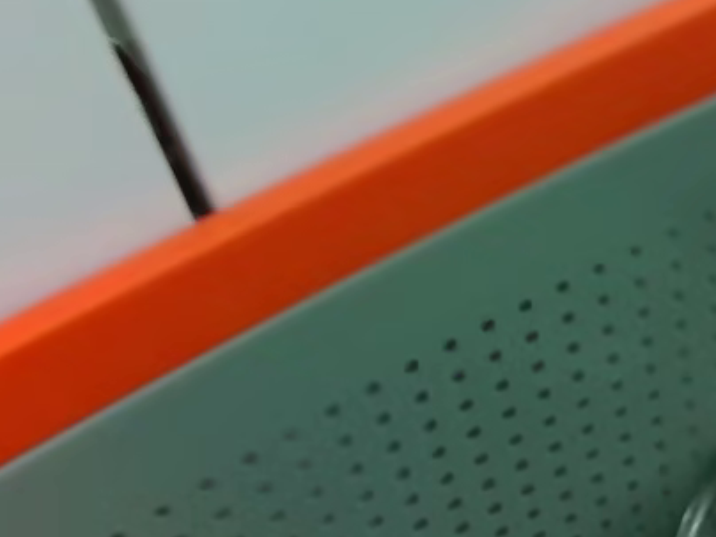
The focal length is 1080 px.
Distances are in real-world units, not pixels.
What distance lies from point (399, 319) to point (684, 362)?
0.315ft

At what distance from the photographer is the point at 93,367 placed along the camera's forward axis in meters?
0.20

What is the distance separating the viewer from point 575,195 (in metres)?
0.24

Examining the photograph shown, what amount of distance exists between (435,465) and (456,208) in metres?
0.07

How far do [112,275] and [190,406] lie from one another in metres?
0.03

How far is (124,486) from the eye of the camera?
22.3 cm

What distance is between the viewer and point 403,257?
0.22 metres

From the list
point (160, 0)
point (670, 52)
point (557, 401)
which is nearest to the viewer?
point (160, 0)

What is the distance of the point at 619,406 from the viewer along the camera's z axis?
0.929 ft

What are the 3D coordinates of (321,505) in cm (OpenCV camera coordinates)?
(-0.8, 5.5, 25.3)

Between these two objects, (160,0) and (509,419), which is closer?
(160,0)

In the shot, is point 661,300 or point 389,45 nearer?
point 389,45

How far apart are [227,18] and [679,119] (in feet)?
0.34

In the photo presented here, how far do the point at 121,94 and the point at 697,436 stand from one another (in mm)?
197

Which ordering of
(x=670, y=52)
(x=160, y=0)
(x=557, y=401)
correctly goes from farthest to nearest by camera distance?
(x=557, y=401) > (x=670, y=52) > (x=160, y=0)

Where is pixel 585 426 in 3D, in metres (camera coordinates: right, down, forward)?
(0.060, 0.041, 0.282)

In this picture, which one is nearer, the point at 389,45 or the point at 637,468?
the point at 389,45

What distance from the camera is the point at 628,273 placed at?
10.13 inches

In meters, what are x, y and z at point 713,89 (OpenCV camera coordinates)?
(0.079, -0.040, 0.238)

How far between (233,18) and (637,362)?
0.14m

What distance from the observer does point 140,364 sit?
0.21 m

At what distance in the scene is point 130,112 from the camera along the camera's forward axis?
19.6cm

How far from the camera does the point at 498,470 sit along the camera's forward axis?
0.28 metres
